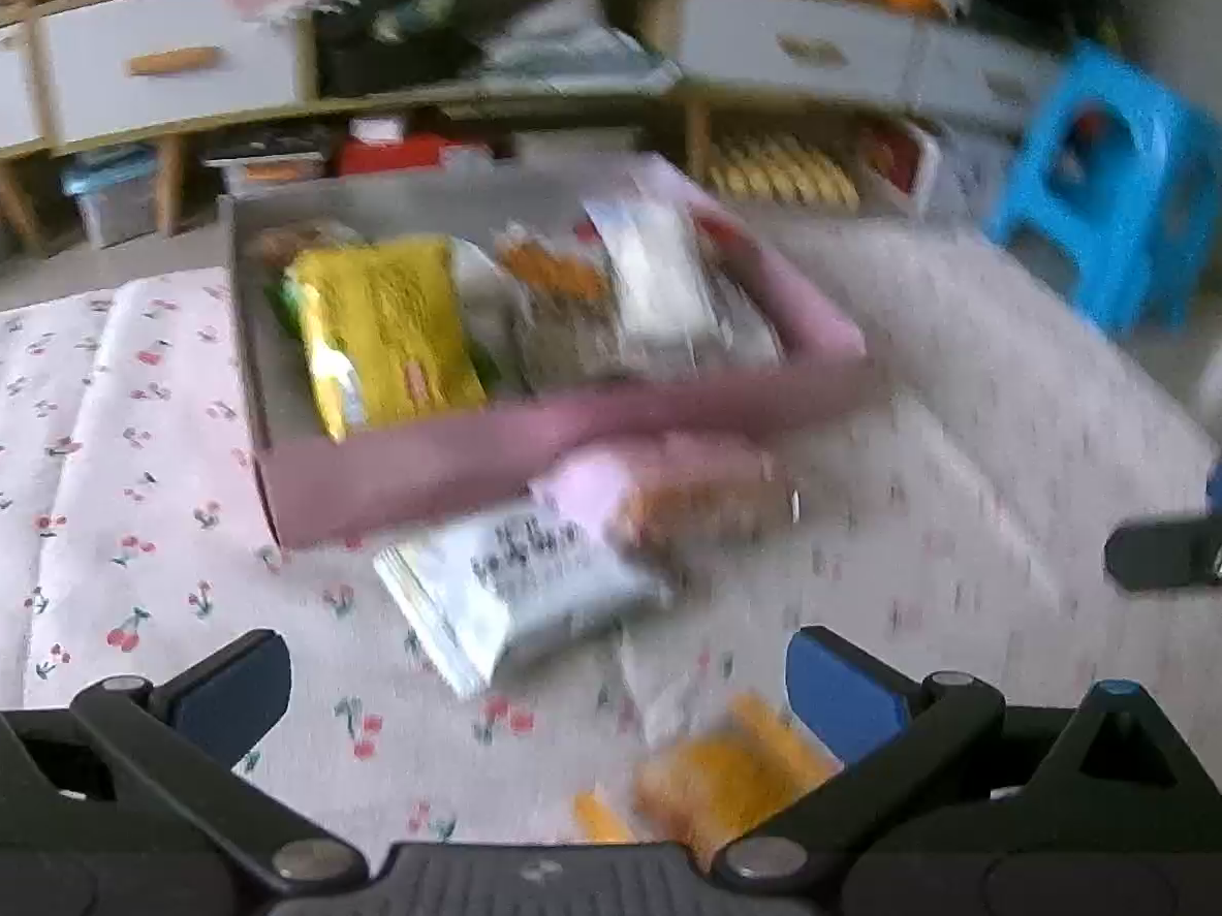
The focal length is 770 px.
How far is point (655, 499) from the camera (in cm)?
24.0
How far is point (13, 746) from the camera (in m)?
0.067
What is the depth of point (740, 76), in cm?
107.3
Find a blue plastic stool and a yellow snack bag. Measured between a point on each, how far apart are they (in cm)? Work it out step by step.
Blue plastic stool: at (1132, 203), depth ≈ 94.7 cm
Yellow snack bag: at (386, 353), depth ≈ 24.6 cm
Offset in the image plane ≈ 111.3 cm
Depth offset = 94.7 - 24.6 = 70.1 cm
Distance = sqrt(offset in the image plane^2 + depth offset^2) = sqrt(111.3^2 + 70.1^2) = 131.5 cm
